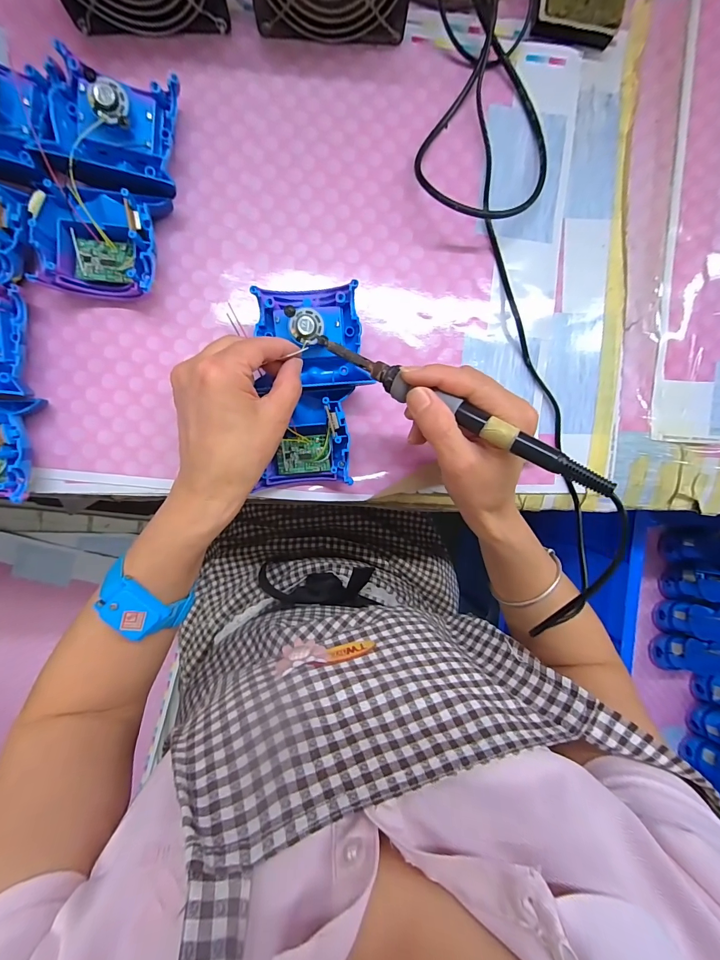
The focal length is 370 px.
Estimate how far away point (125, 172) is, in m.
0.266
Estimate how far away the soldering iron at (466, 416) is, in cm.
23.9
